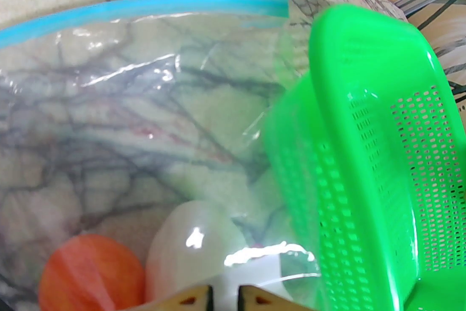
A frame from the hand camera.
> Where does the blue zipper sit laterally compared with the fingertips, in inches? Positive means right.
-1.1
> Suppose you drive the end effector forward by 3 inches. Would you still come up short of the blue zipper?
Yes.
